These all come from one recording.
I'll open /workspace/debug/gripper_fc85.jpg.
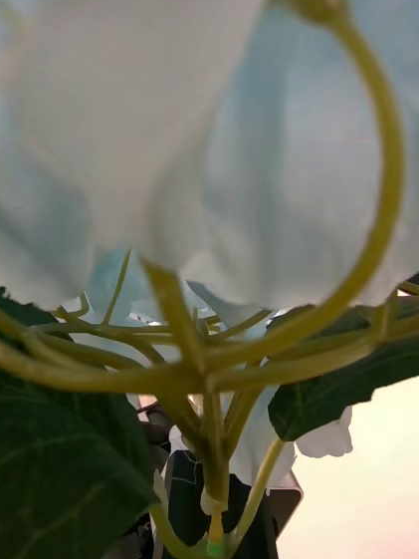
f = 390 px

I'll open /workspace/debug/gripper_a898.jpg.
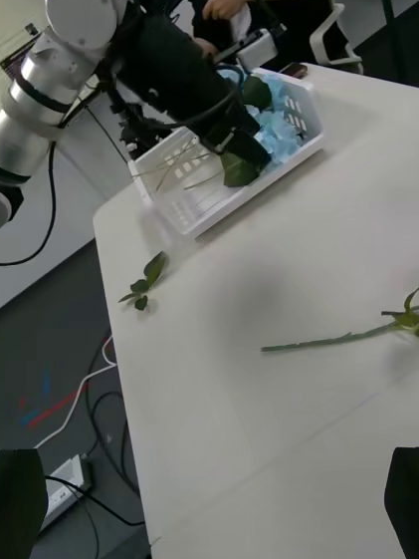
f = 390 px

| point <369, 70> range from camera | 92.2 inches. |
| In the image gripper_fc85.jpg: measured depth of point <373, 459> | 19.3 inches. |
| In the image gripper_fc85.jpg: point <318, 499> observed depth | 18.4 inches. |
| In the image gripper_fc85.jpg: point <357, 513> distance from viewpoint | 17.2 inches. |
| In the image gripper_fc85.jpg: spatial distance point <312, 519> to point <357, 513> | 2.0 inches. |
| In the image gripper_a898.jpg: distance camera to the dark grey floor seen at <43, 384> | 79.6 inches. |
